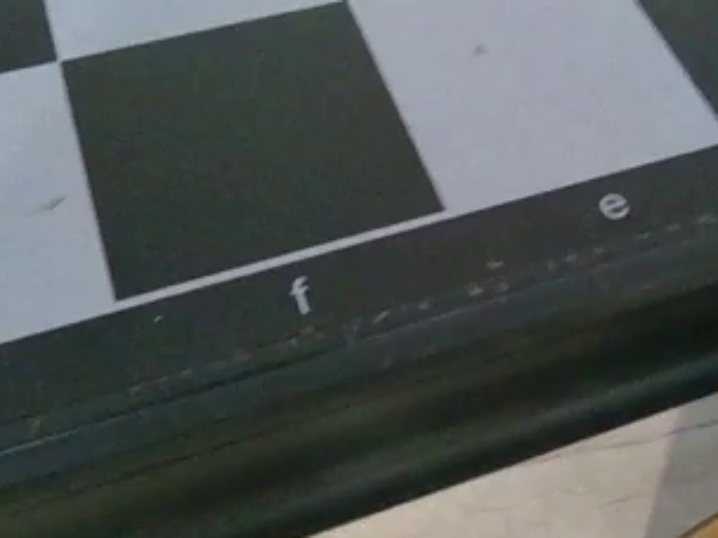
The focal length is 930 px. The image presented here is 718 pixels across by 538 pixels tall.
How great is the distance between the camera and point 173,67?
0.418 feet

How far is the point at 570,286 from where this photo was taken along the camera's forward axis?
107mm

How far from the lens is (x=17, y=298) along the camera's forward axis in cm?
10.7

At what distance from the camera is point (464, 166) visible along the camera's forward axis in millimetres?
116

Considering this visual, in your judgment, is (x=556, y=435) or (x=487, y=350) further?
(x=556, y=435)

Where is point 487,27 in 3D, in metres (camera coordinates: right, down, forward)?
(0.018, -0.034, 0.130)

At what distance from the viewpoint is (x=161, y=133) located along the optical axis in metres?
0.121

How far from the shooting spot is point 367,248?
10.9cm

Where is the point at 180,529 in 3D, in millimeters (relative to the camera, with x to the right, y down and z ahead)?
(-23, 34, 121)

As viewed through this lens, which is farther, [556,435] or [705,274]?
[556,435]

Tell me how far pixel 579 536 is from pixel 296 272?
5.7 cm

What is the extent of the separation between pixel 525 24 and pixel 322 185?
40 mm

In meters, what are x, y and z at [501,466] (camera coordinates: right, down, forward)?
(0.021, 0.029, 0.134)

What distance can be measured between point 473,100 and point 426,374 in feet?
0.128

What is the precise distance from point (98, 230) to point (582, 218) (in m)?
0.057

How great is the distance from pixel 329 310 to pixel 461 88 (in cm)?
3.8

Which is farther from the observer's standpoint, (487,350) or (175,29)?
(175,29)

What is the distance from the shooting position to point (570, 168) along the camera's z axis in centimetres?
11.5

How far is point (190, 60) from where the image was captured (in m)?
0.128

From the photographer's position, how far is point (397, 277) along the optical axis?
0.351 ft

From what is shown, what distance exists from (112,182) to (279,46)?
30 millimetres
